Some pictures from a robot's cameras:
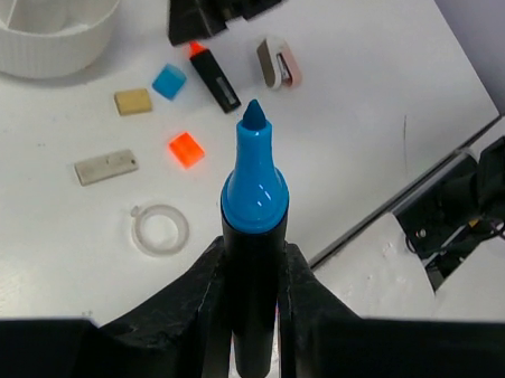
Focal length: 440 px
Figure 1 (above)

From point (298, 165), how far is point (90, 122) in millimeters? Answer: ~237 millimetres
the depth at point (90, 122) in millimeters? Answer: ~440 millimetres
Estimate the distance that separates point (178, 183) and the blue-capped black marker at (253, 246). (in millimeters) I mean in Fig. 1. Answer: ~361 millimetres
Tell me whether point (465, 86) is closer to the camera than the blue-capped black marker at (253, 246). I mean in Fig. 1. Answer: no
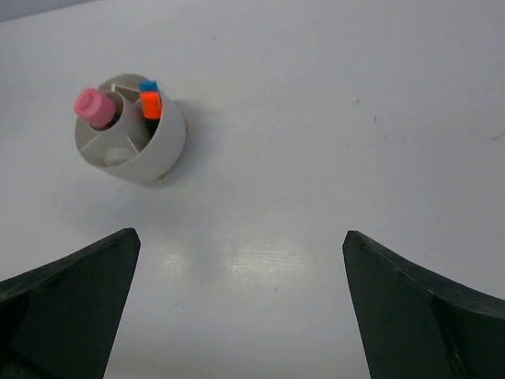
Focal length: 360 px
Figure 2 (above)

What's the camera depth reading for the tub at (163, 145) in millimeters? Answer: ~503 millimetres
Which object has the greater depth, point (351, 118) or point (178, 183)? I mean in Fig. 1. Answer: point (351, 118)
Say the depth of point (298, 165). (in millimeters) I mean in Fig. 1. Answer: ~532 millimetres
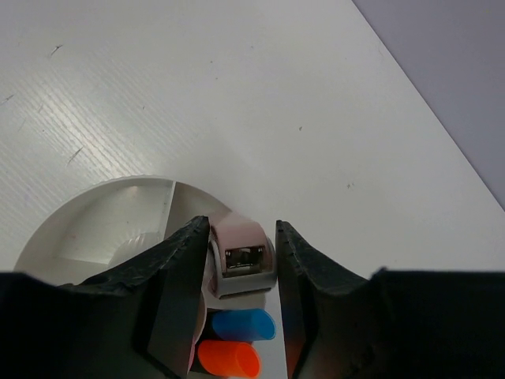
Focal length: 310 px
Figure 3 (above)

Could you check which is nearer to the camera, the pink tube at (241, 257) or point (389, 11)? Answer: the pink tube at (241, 257)
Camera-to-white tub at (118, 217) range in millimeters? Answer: ~254 millimetres
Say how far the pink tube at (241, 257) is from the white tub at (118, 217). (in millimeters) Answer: ~154 millimetres
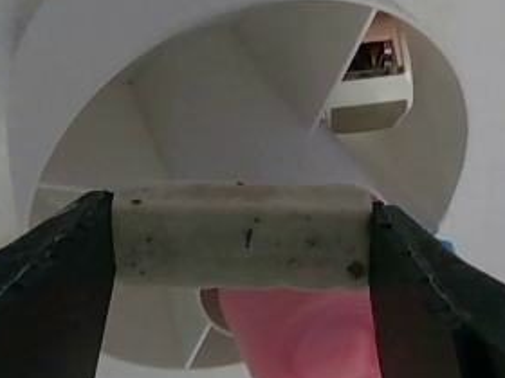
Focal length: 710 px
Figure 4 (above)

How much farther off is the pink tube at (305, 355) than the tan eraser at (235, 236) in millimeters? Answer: ~31 millimetres
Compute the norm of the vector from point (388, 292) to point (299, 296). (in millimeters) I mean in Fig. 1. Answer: ~483 millimetres
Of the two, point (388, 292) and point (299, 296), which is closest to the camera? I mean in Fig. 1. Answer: point (299, 296)
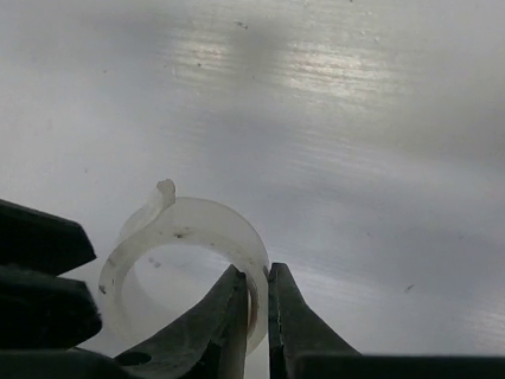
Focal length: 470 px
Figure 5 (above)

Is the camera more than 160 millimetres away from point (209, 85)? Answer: yes
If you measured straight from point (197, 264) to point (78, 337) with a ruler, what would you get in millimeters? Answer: ~192 millimetres
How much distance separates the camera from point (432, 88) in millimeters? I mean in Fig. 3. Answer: ~343 millimetres
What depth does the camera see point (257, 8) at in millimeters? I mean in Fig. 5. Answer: ~264 millimetres
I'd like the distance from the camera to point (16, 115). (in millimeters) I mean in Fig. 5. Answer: ~328 millimetres
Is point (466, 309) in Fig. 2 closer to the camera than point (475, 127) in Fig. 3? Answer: yes
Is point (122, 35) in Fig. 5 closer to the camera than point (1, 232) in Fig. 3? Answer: no
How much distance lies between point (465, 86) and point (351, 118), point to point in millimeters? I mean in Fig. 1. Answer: ~270 millimetres
